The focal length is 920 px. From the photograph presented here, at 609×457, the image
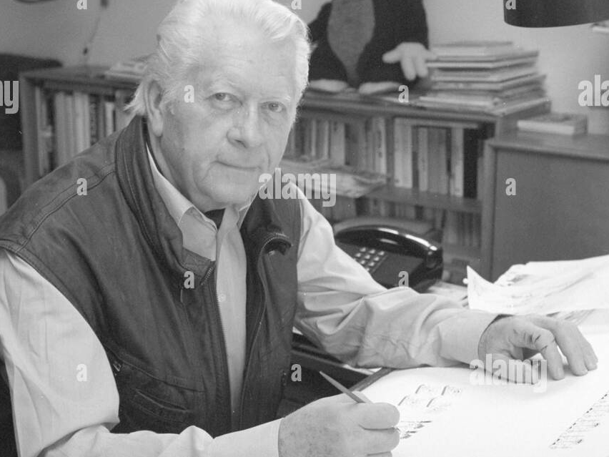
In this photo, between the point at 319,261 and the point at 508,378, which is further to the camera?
the point at 319,261

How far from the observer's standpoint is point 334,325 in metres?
1.54

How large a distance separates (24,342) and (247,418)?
1.29ft

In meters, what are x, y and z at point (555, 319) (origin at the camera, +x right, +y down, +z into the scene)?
(0.36, 0.13, 1.33)

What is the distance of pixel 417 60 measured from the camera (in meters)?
2.92

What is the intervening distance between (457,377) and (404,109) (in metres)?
1.62

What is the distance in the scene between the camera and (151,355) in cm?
124

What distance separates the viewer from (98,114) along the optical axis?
3.84m

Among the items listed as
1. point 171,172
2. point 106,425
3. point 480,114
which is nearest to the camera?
point 106,425

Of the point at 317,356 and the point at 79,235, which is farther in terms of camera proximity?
the point at 317,356

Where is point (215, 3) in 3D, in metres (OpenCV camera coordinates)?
(-0.12, -0.31, 1.26)

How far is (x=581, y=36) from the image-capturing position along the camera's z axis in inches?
111

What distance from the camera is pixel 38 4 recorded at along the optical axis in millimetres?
4411

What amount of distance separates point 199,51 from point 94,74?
2769 millimetres

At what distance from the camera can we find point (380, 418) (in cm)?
100

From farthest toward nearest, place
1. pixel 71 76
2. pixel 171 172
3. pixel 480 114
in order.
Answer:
pixel 71 76
pixel 480 114
pixel 171 172

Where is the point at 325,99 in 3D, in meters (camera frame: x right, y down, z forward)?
(0.07, -0.42, 3.01)

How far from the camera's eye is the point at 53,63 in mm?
4297

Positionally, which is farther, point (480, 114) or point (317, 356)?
point (480, 114)

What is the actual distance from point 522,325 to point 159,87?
62cm

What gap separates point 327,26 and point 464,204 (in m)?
0.77

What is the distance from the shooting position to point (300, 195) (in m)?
1.58

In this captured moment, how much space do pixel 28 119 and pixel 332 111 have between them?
1636 mm
